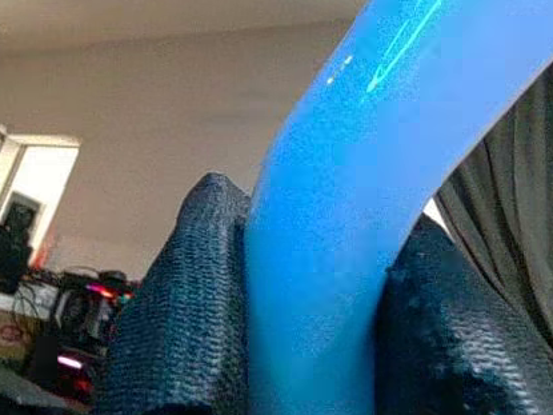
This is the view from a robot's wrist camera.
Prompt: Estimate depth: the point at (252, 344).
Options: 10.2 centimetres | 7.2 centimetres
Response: 7.2 centimetres

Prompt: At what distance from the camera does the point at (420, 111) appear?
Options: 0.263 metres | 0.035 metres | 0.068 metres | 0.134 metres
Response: 0.068 metres

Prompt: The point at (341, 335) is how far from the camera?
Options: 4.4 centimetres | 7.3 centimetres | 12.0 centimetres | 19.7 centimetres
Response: 7.3 centimetres

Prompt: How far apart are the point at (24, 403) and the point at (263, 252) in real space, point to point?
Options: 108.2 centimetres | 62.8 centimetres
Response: 108.2 centimetres

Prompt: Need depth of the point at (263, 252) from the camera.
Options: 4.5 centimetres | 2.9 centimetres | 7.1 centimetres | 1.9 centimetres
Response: 7.1 centimetres

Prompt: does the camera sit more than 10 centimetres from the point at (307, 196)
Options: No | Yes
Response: No

